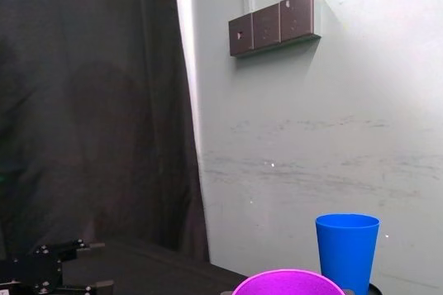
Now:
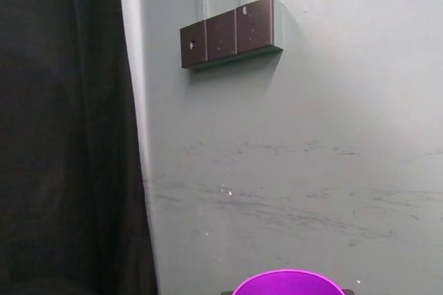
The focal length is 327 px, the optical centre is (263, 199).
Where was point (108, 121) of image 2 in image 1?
[166, 104]
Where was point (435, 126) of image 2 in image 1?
out of view
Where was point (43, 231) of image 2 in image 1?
[117, 198]
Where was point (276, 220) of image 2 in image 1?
[314, 186]
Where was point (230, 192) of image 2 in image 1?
[272, 164]
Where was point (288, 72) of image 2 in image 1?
[326, 56]
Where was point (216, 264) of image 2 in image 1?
[260, 228]
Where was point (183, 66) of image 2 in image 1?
[232, 54]
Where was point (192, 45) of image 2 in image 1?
[239, 35]
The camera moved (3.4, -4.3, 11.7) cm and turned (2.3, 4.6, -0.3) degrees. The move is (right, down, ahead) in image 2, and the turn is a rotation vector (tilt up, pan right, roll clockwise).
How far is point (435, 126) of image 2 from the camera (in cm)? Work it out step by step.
In image 1: out of view, so can't triangulate
Depth ≈ 49.3 cm
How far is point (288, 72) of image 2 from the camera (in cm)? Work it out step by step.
In image 1: (326, 56)
Lens distortion: small
Corrected for the turn = (326, 56) rotated by (-2.3, -4.6, 0.3) degrees = (299, 73)
Parallax in x = 299 - 288 = 11 px
Pixels from centre = 299 - 263 = 36 px
Depth = (focal length * move right - pixels from centre * move ahead) / parallax = (327 * 3.4 - 36 * 11.7) / 11 = (1111.8 - 421.2) / 11 = 690.6 / 11 = 62.8 cm
